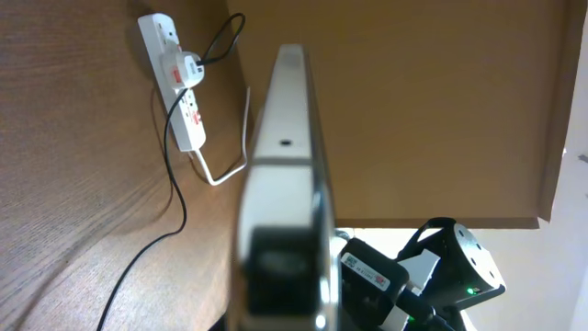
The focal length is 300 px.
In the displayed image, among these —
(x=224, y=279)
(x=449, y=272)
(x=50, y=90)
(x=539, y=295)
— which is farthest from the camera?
(x=539, y=295)

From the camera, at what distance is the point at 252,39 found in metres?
0.79

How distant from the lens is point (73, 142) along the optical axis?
0.990 ft

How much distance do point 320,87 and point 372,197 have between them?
1.169ft

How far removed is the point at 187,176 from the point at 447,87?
0.64 meters

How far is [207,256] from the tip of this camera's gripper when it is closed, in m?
0.49

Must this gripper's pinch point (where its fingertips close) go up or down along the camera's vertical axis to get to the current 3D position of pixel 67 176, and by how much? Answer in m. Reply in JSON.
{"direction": "up", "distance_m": 0.023}

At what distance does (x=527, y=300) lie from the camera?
2743mm

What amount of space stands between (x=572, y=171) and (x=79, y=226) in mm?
3104

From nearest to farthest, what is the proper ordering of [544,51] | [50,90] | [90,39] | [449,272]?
[449,272] < [50,90] < [90,39] < [544,51]

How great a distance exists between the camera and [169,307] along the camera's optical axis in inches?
16.71

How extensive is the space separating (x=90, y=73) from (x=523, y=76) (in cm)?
84.8

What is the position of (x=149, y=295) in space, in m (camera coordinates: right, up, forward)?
(-0.190, -0.170, 0.387)

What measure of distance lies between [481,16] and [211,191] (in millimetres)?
703

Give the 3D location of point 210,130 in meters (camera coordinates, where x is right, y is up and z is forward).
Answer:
(-0.171, 0.073, 0.607)

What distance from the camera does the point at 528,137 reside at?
73.7 centimetres

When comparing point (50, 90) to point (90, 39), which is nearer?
point (50, 90)

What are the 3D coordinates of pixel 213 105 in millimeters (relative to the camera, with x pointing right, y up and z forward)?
(-171, 127, 628)

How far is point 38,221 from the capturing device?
0.26 m

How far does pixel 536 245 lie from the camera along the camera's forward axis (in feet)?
8.38

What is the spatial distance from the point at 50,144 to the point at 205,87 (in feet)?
1.16

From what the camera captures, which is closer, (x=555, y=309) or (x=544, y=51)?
(x=544, y=51)

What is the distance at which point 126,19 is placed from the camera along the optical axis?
1.300 feet

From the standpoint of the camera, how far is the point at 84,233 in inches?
11.93

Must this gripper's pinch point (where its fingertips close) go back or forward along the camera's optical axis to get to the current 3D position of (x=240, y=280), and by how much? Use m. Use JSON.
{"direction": "back", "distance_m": 0.042}

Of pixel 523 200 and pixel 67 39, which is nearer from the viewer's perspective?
pixel 67 39

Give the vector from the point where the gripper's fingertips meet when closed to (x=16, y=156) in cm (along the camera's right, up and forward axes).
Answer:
(-23.4, 4.1, 15.4)
